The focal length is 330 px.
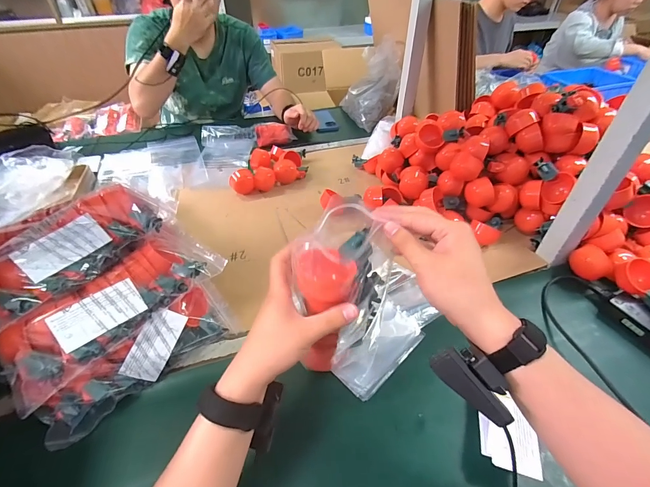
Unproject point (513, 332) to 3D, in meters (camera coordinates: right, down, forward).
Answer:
(0.160, 0.075, 0.277)

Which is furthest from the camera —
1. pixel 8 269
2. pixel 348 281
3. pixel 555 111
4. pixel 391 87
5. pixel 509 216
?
pixel 391 87

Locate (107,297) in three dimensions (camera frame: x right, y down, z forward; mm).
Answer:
(-287, 71, 429)

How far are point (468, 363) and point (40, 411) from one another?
0.52m

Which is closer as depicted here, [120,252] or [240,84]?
[120,252]

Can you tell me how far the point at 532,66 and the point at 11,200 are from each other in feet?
5.41

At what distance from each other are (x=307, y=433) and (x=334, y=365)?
3.87 inches

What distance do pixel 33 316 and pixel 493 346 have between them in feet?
1.67

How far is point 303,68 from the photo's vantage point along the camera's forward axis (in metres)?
2.38

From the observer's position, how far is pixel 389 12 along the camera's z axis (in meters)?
1.05

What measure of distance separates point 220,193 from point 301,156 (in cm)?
26.7

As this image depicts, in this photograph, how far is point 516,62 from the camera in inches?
48.45

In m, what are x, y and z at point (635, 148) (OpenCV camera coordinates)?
(0.448, -0.138, 0.472)

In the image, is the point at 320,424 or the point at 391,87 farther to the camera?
the point at 391,87

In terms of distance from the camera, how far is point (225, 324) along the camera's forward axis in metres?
0.54

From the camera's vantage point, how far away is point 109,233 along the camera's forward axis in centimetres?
46.5

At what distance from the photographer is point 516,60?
4.027 ft

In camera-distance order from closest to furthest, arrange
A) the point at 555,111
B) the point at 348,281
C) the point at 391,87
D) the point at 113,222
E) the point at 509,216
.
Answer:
the point at 348,281 → the point at 113,222 → the point at 555,111 → the point at 509,216 → the point at 391,87

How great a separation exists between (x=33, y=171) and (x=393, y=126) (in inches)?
36.88

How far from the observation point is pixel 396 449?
42.6 cm

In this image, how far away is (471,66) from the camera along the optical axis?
88.3 centimetres

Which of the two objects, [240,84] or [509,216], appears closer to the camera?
[509,216]

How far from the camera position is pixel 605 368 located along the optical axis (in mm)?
515
